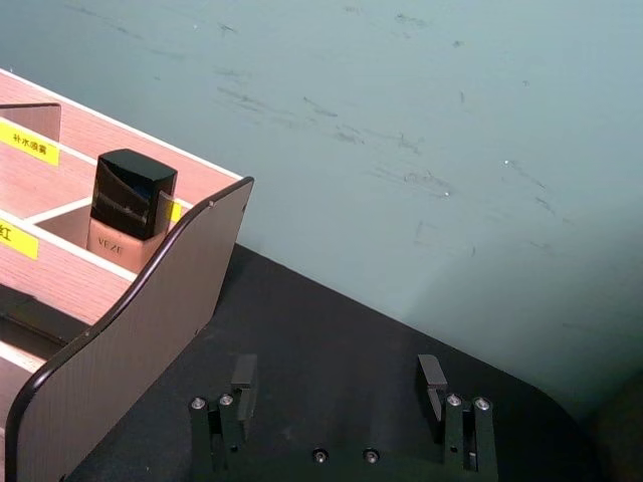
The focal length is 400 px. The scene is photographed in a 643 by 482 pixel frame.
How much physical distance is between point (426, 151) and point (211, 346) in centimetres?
27.9

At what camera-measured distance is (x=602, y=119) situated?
1.168ft

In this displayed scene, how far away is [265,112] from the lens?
433 mm

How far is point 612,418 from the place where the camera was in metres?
0.415

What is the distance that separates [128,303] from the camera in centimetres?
18.8

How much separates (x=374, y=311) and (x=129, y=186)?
1.033 feet

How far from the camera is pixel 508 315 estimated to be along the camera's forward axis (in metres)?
0.449

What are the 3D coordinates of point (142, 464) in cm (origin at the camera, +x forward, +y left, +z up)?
(22.6, 10.2, -12.9)

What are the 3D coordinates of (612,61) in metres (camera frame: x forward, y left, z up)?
(0.338, -0.253, 0.155)

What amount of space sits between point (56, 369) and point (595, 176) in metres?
0.443

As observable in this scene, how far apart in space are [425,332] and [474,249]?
123mm

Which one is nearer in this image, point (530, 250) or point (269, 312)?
point (269, 312)

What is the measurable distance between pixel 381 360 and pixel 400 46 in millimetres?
304

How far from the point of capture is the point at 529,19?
342 mm

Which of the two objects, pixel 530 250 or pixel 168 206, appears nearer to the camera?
pixel 168 206

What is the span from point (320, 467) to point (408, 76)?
0.367 m

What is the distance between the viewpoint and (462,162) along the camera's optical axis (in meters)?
0.400

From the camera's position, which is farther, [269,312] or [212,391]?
[269,312]

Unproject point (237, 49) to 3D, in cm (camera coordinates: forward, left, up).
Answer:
(41.6, 8.6, 20.3)

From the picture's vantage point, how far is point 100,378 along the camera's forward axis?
7.61 inches

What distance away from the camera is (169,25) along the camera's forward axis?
42.5cm

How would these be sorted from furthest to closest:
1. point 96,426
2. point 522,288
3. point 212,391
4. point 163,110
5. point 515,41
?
point 163,110 > point 522,288 > point 515,41 > point 212,391 > point 96,426

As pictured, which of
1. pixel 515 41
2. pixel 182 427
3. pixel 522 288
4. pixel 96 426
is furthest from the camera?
pixel 522 288
